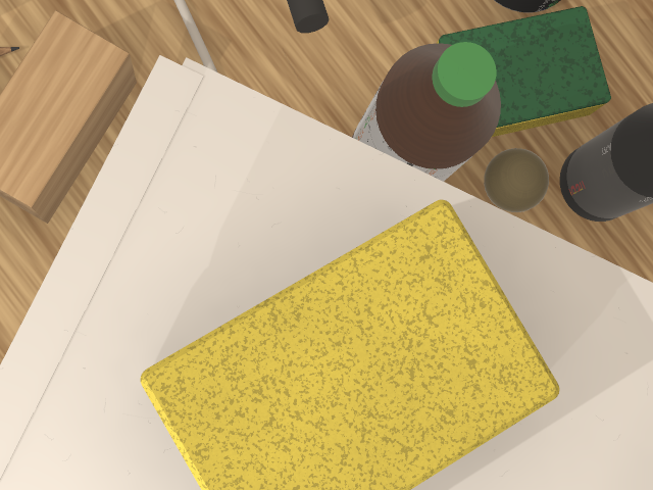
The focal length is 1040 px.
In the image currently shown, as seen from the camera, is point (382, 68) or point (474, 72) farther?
point (382, 68)

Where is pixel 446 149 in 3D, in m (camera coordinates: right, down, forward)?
(0.065, -0.052, 0.566)

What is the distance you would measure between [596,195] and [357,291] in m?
0.382

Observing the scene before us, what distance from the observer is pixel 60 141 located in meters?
0.623

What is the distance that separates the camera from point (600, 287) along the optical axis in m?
0.376

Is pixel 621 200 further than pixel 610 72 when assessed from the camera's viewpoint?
No

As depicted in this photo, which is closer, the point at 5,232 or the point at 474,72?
the point at 474,72

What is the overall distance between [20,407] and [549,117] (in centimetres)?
45.4

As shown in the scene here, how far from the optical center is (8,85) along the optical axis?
62.4 centimetres

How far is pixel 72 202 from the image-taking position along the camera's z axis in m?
0.683

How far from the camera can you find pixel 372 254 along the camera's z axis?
0.332 metres

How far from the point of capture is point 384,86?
575 millimetres

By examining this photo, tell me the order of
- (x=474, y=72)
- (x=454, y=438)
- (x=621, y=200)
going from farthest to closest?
(x=621, y=200) → (x=474, y=72) → (x=454, y=438)

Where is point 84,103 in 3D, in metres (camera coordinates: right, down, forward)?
(-0.146, -0.085, 0.627)

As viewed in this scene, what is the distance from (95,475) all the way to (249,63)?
1.354 ft

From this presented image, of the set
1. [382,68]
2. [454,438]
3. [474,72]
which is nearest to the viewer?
[454,438]

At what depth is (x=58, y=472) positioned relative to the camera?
0.347 meters

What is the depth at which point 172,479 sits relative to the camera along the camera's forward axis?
35.1 cm

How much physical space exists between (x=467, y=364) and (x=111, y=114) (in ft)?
1.360

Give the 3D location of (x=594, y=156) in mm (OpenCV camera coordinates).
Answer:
(169, -56, 657)

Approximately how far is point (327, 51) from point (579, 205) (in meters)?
0.201

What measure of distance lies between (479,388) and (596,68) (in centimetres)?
42.1

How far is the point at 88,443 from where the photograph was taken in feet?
1.145
